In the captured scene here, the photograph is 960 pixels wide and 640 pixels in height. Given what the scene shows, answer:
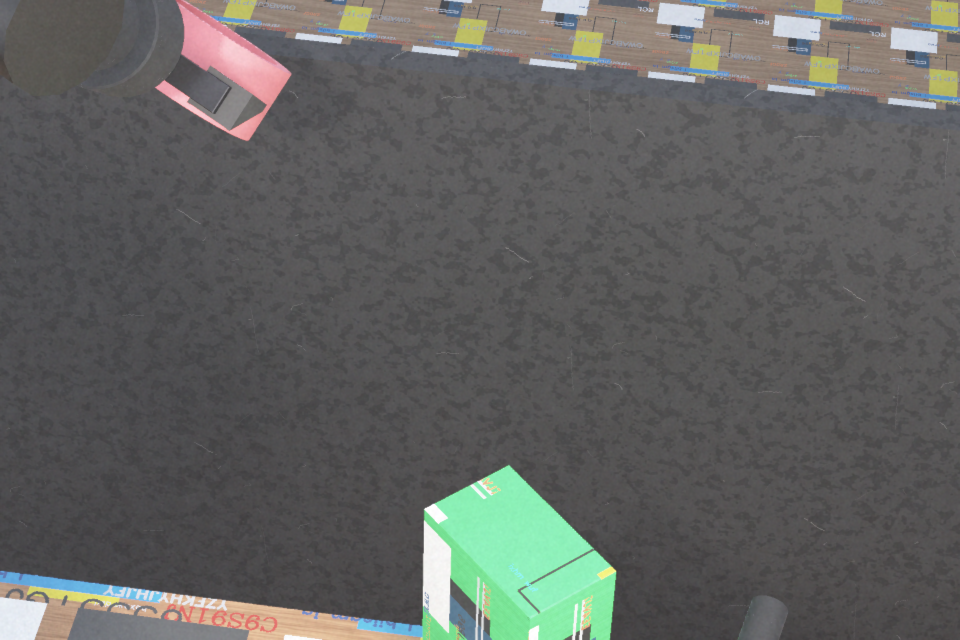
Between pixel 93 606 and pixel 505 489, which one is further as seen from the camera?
pixel 93 606

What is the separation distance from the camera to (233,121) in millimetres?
1359

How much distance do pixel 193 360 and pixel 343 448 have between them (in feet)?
0.44

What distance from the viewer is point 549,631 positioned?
138.7 centimetres

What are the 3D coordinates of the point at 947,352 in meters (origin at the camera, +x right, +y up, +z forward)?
(0.324, -0.023, 1.722)

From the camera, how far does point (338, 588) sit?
1987 millimetres

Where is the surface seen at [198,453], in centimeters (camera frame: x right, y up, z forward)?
(-21.6, -10.2, 190.4)

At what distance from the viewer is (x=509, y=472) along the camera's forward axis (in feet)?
4.74

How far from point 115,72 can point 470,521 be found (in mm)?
325

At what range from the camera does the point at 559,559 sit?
4.585 feet

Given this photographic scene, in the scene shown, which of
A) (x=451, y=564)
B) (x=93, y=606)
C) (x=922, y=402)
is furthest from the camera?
(x=922, y=402)

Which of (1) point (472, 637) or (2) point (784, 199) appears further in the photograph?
(2) point (784, 199)

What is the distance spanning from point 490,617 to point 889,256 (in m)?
0.43

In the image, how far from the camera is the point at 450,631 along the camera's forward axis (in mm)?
1463

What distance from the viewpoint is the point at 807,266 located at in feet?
5.54

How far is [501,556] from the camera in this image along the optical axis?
1.40 metres

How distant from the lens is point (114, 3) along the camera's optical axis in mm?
1202

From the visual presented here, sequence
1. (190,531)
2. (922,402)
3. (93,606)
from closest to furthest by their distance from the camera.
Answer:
1. (93,606)
2. (922,402)
3. (190,531)

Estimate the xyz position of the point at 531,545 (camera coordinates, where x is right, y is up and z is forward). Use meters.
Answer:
(0.029, -0.128, 1.405)

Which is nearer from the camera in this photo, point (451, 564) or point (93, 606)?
point (451, 564)

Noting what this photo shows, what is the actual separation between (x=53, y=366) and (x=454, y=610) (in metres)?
0.53

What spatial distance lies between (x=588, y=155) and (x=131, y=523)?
0.55m

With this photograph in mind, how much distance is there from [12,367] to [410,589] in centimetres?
36.2
